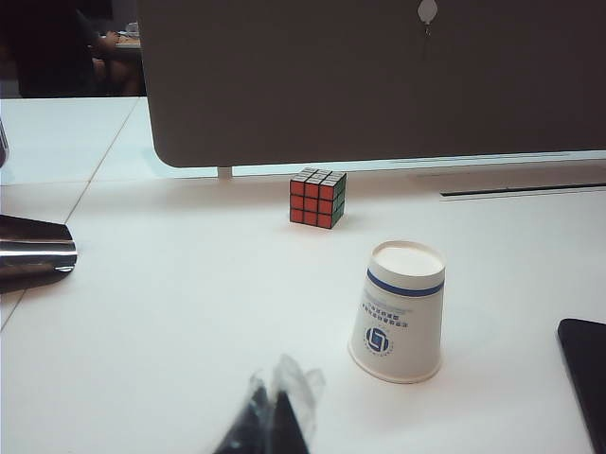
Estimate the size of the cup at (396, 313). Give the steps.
Physical size: about 10.2 cm
Edge pixels: (393, 382), (400, 241)
Size in the image = sqrt((400 - 393)^2 + (382 - 241)^2) = 141 px
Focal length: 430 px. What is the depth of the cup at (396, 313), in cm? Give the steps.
Distance = focal length * physical size / size in the image = 430 * 10.2 / 141 = 31.1 cm
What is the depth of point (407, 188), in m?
0.664
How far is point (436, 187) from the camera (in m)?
0.672
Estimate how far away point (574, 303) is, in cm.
40.9
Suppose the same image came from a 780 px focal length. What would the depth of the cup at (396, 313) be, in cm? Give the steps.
Distance = focal length * physical size / size in the image = 780 * 10.2 / 141 = 56.4 cm
